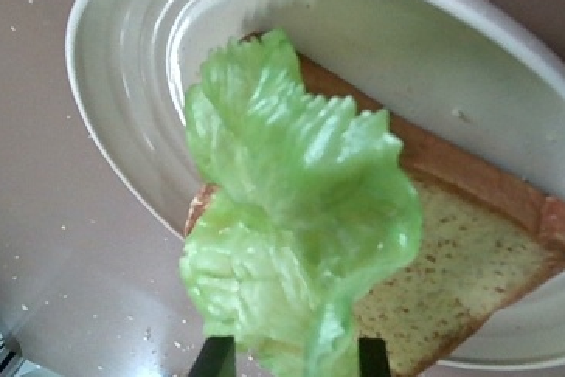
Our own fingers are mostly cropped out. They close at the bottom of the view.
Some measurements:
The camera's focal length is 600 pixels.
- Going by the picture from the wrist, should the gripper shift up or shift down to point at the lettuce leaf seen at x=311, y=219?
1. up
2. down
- 1
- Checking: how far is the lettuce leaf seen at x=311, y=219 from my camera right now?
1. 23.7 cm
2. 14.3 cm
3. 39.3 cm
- 2
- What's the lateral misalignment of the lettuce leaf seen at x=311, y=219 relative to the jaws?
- 0.4 cm right
